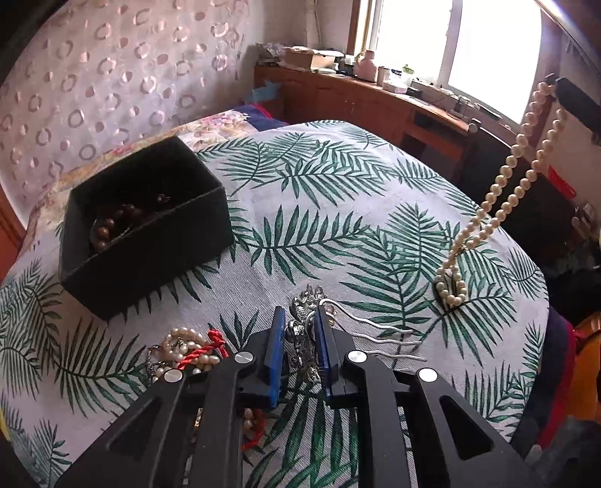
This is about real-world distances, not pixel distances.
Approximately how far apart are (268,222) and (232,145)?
0.170 metres

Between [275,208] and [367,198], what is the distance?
0.100 metres

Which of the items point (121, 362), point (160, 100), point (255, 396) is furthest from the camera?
point (160, 100)

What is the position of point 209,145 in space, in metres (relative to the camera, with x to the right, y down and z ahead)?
(-0.412, -0.502, 0.908)

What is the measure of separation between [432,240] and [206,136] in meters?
1.121

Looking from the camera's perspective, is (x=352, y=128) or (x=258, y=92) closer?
(x=352, y=128)

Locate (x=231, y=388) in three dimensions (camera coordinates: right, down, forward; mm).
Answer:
(-21, 41, 60)

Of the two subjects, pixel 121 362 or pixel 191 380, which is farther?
pixel 121 362

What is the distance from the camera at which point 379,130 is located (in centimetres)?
116.5

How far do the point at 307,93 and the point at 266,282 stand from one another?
5.632ft

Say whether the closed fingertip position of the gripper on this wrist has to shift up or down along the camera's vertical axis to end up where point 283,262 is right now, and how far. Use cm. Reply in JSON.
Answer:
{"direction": "up", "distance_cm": 2.9}

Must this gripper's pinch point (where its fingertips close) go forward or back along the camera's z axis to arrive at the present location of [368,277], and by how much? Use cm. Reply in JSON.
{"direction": "forward", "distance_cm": 4.3}

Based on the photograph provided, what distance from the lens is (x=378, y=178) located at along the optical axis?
264 millimetres

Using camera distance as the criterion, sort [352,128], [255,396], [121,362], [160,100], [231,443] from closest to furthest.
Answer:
[231,443]
[255,396]
[121,362]
[352,128]
[160,100]

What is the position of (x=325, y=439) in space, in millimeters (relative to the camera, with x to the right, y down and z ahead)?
(14, 106, 101)

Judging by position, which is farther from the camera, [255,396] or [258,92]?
[258,92]

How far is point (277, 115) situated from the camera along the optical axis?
1.632 meters

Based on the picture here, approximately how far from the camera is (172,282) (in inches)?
6.11

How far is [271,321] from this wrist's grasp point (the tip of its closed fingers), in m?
0.025

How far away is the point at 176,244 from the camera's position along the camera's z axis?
0.451 feet

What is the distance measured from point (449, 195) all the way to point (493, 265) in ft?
0.384

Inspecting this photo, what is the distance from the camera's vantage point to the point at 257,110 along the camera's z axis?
1178 mm

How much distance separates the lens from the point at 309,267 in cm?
17.4

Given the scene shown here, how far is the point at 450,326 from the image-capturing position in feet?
0.490

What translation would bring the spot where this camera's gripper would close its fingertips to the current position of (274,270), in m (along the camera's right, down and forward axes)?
(-0.018, -0.024, 0.039)

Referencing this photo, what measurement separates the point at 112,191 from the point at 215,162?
0.132 metres

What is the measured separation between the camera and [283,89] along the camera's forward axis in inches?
59.94
